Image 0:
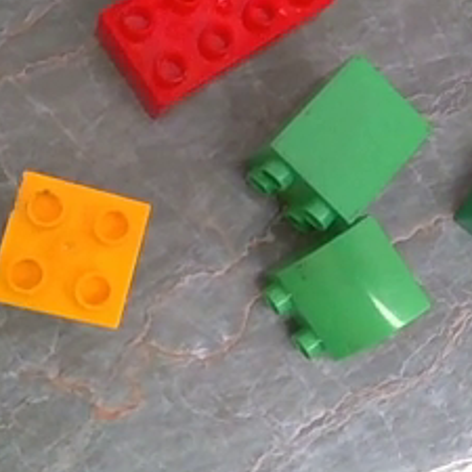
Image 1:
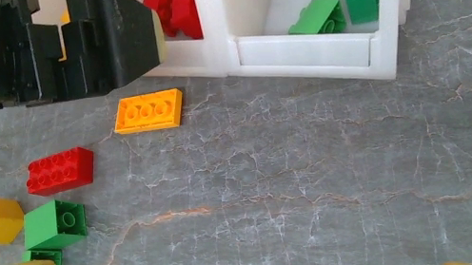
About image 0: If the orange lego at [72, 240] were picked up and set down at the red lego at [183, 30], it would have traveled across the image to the right.
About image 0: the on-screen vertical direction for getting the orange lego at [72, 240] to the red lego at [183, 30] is up
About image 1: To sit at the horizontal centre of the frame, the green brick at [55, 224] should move right.
